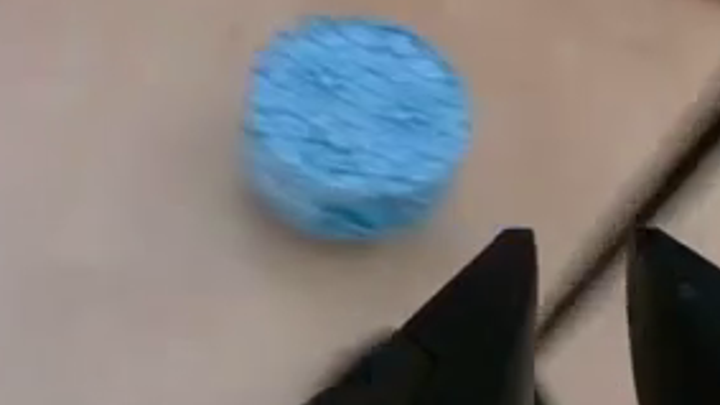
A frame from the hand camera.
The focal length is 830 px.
| the spot at (x=110, y=301) camera range | 22.8 cm |
| depth reading for the spot at (x=672, y=345) | 8.1 cm |
| depth reading for the spot at (x=52, y=197) | 24.0 cm |
| the spot at (x=510, y=355) camera depth | 7.1 cm |
